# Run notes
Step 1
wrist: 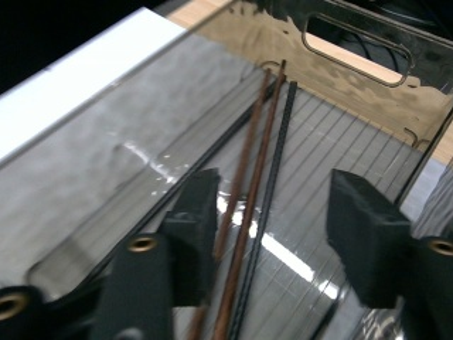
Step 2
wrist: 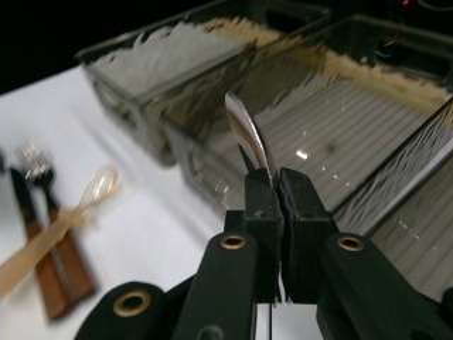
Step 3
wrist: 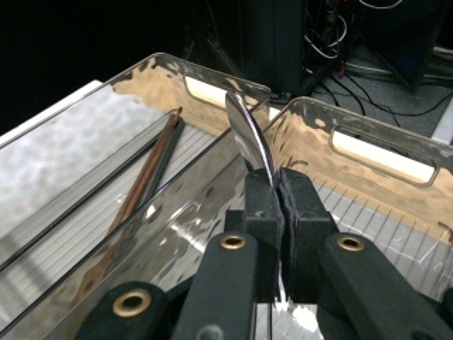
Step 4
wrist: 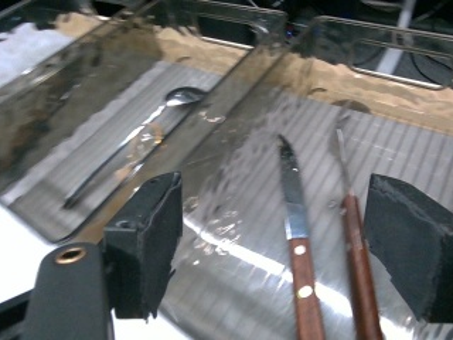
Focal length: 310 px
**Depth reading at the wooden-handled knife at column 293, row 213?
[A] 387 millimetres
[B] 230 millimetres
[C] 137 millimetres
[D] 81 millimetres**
[B]

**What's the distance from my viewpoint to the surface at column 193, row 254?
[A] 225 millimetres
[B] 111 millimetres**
[A]

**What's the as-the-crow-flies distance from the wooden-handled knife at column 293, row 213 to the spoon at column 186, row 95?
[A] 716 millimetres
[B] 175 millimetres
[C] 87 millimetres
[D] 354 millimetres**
[B]

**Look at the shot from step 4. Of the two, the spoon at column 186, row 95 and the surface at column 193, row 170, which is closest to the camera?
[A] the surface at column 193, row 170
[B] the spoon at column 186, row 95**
[A]

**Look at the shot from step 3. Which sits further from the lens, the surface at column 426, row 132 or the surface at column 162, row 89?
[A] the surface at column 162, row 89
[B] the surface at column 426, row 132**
[B]

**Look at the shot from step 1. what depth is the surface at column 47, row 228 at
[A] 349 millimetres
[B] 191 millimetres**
[B]

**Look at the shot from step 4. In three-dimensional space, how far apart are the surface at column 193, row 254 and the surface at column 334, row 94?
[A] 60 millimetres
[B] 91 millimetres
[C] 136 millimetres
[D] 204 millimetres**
[D]

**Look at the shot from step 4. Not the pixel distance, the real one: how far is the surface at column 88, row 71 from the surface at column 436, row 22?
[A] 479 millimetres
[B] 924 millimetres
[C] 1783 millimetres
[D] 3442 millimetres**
[C]

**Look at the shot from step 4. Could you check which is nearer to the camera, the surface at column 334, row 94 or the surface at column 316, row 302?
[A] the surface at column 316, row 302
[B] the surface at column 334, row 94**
[A]

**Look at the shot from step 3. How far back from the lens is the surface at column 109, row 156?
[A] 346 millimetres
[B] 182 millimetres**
[A]

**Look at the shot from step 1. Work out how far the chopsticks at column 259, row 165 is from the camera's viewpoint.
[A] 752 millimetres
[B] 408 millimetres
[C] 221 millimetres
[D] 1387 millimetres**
[C]

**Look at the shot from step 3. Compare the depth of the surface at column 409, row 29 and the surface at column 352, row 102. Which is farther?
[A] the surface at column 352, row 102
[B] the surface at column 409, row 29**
[A]

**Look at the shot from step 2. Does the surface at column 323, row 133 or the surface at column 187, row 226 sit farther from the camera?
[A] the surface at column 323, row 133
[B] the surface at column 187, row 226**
[A]

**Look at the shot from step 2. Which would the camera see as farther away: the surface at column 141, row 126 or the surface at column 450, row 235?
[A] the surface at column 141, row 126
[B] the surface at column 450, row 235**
[A]

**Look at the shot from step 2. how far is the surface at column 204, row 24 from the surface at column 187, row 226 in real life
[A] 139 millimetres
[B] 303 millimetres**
[B]

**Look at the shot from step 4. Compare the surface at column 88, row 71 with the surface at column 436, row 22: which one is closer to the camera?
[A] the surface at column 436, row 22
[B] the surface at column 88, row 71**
[B]

